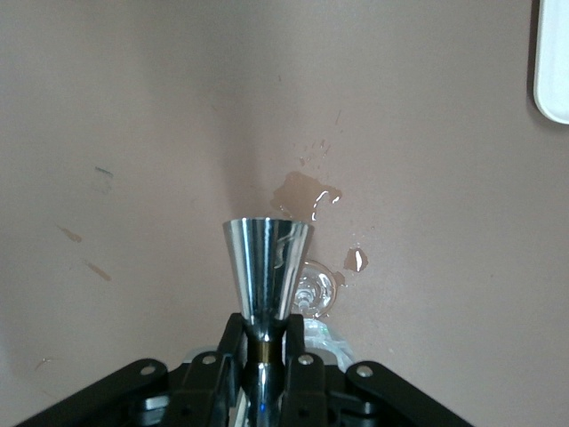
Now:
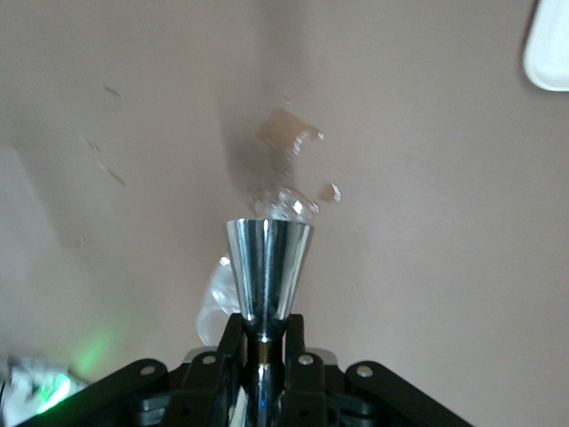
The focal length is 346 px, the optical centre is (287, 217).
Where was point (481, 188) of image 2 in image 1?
[517, 233]
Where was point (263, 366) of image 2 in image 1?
moved
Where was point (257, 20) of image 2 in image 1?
[267, 85]
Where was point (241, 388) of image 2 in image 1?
moved
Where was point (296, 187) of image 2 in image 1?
[317, 258]
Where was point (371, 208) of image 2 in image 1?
[403, 272]
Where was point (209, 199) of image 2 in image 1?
[214, 286]
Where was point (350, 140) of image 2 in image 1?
[373, 198]
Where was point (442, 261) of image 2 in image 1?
[490, 324]
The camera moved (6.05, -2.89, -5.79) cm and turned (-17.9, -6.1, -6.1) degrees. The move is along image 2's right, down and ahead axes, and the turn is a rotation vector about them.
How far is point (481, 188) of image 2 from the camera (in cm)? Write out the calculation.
In image 1: (517, 233)
Lens distortion: small
With the camera's turn undone = (517, 233) rotated by (17.9, 6.1, 6.1) degrees = (584, 149)
Parallax in x = 584 - 481 = 103 px
Pixels from centre = 584 - 287 = 297 px
Depth = (focal length × move right - pixels from centre × move ahead) / parallax = (346 × 6.05 - 297 × (-5.79)) / 103 = (2093.3 - (-1719.63)) / 103 = 3812.93 / 103 = 37.0 cm
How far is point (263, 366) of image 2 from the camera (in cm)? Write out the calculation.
In image 1: it moved, so can't triangulate
Depth ≈ 13.5 cm
